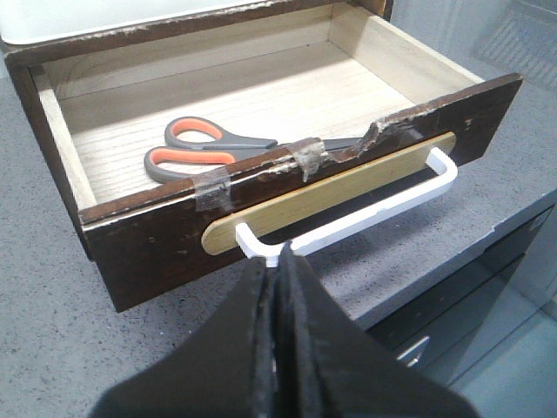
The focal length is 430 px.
A string stretched from point (260, 21) to point (235, 131) would measure 14.4cm.
A string stretched from point (240, 328) to point (171, 353) would measure 1.3cm.
A string stretched from point (372, 88) to point (400, 297) would measure 20.2cm.
Relative to the camera, point (240, 328) sits at a depth of 7.5cm.
Of point (400, 297) and point (506, 35), the more distant from the viewpoint is point (506, 35).
Of the two, point (372, 88) and point (235, 131), the farther is point (372, 88).
Point (260, 21) is at a depth of 43.4cm.
Measured from the camera, point (171, 353) is 6.6cm away.
